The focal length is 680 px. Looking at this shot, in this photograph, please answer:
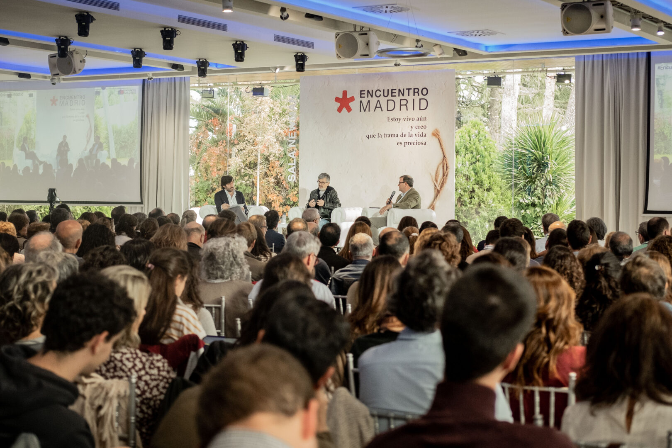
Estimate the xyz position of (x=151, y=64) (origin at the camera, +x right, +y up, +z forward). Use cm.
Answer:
(-303, 262, 1122)

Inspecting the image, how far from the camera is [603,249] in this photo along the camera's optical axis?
14.4ft

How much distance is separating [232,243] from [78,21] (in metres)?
5.25

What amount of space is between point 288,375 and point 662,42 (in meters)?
9.18

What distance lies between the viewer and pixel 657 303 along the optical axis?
1817 millimetres

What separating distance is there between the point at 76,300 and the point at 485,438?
48.5 inches

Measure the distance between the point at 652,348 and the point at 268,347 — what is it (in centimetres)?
111

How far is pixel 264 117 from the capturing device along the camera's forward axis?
14688 millimetres

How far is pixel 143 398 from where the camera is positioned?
224cm

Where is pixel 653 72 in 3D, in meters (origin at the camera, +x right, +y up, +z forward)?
(4.51, 2.15, 9.70)

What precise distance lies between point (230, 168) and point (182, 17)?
6737 mm

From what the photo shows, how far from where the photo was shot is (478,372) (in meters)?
1.34

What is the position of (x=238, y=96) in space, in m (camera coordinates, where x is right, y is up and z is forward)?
(-2.13, 2.79, 14.88)

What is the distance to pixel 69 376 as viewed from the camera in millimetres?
1836

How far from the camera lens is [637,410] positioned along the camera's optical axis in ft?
5.81

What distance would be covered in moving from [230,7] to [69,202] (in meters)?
7.69

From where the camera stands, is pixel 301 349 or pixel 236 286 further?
pixel 236 286

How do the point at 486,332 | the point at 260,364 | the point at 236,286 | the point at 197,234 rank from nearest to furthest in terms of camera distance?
1. the point at 260,364
2. the point at 486,332
3. the point at 236,286
4. the point at 197,234

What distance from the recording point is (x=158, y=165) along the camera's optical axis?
12.9 meters

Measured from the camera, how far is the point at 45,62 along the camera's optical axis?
38.3 ft

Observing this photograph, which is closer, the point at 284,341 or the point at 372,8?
the point at 284,341

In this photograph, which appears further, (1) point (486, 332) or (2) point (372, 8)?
(2) point (372, 8)

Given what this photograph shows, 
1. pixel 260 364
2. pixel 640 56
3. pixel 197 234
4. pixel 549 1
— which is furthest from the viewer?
pixel 640 56
